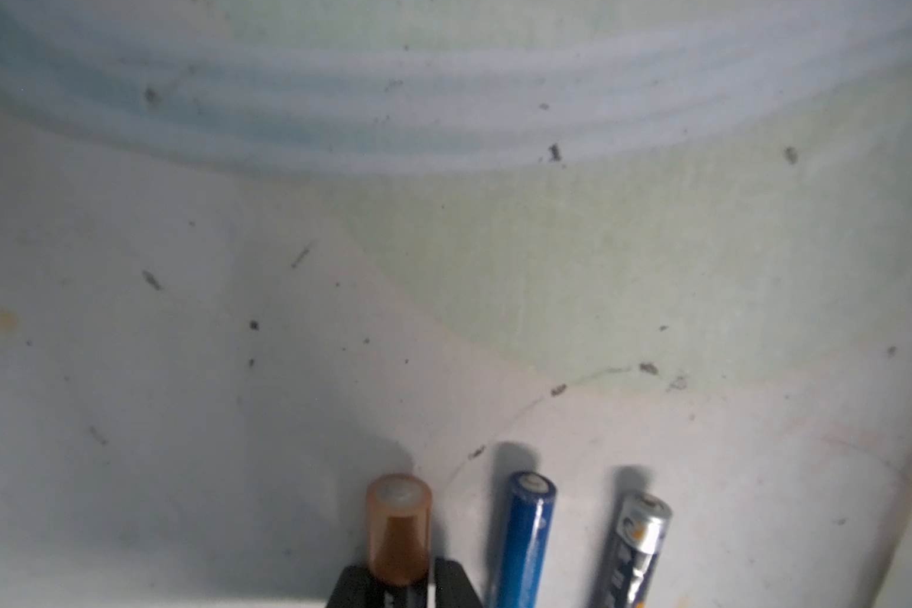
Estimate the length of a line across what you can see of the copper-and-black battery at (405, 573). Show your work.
True size: about 1.3 cm
Edge pixels: (370, 573), (429, 573)
Size in the image = 429 - 370 = 59 px
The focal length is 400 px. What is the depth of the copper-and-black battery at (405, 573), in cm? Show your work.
Distance from the camera = focal length * true size / size in the image = 400 * 1.3 / 59 = 8.8 cm
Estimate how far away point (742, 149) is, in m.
0.078
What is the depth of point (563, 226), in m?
0.079
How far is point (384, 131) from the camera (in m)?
0.072
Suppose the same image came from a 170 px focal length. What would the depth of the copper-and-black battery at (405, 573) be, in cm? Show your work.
Distance from the camera = focal length * true size / size in the image = 170 * 1.3 / 59 = 3.7 cm
